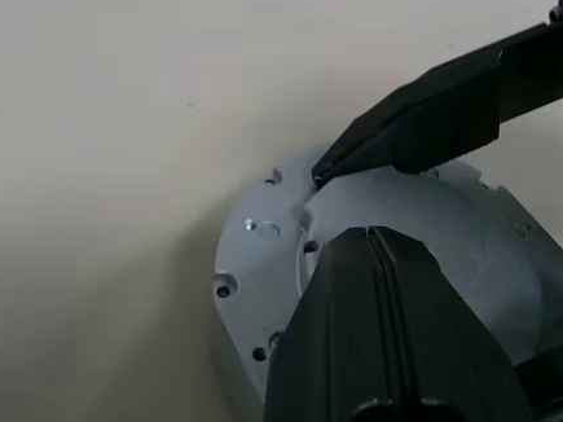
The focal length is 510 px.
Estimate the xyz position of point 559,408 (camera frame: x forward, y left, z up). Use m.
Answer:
(0.082, -0.047, -0.033)

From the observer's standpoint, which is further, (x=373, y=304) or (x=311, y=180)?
(x=311, y=180)

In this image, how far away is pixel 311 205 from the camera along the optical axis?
126 millimetres

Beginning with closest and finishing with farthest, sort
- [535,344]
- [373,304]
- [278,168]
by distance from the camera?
1. [373,304]
2. [535,344]
3. [278,168]

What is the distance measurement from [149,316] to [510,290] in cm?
8.8

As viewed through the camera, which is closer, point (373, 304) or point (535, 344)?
point (373, 304)

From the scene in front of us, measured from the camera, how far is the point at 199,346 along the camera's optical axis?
0.13 m

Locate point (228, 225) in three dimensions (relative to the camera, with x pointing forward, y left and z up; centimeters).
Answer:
(12.5, 1.3, -0.4)

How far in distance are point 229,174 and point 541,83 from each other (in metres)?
0.09

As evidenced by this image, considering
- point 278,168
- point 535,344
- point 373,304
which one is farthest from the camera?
point 278,168

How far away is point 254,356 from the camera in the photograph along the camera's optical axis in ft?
0.35

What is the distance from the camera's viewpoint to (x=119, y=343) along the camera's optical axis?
12.8cm

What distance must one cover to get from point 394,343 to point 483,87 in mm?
81

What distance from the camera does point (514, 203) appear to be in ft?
0.43

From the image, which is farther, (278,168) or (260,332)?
(278,168)

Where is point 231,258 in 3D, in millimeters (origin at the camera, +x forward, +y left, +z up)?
(119, 11, -11)

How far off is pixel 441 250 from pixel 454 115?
0.111 feet

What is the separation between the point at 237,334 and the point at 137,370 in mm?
32

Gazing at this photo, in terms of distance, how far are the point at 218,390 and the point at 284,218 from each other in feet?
0.14

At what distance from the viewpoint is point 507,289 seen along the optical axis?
114mm

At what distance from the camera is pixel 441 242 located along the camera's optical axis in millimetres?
120

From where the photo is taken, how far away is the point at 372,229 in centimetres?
9.8

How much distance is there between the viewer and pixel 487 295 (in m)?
0.11
